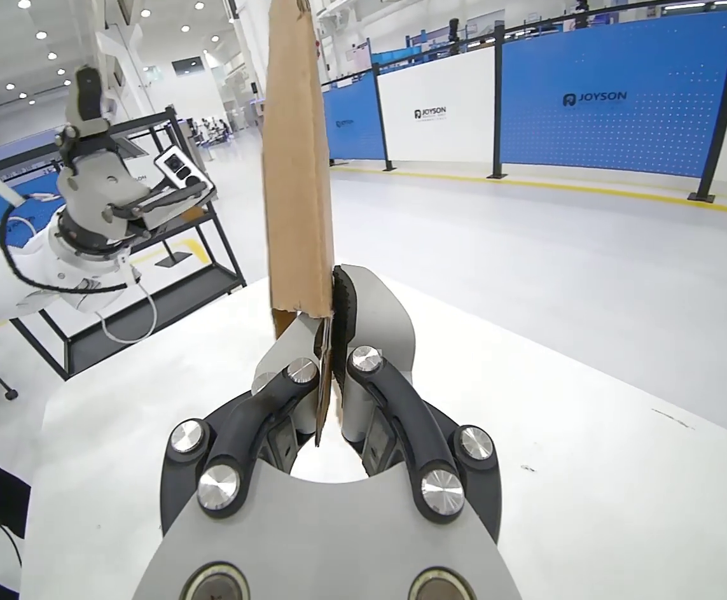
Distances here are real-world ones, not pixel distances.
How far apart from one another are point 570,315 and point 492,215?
3.723 ft

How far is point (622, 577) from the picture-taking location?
0.207 meters

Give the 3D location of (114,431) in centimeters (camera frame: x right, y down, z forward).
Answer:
(-34.0, 18.0, 39.3)

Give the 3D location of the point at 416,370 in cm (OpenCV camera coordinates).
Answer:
(6.0, 9.0, 38.8)

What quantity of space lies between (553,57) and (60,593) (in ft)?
10.499

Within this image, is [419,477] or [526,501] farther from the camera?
[526,501]

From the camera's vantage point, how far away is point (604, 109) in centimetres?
203.5

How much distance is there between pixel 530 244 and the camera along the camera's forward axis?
6.150 feet

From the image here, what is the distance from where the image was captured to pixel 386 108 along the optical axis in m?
3.348

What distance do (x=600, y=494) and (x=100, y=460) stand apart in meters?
0.531

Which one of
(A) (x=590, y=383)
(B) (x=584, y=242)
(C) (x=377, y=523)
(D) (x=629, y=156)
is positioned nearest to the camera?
(C) (x=377, y=523)

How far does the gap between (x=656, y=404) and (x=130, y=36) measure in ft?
21.407

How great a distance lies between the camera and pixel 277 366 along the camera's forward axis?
0.297 ft

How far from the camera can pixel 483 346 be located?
399 millimetres

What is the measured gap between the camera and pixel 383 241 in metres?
2.302

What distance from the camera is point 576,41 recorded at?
1946 millimetres

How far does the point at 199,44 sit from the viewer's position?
4361 millimetres

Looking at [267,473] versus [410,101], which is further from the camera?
[410,101]

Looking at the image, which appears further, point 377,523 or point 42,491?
point 42,491

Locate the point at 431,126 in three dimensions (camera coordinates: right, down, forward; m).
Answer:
(0.674, -1.783, 3.107)

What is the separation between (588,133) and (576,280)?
1.430 meters

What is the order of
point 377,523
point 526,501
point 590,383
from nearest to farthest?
point 377,523 < point 526,501 < point 590,383

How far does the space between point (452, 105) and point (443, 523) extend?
11.393 feet
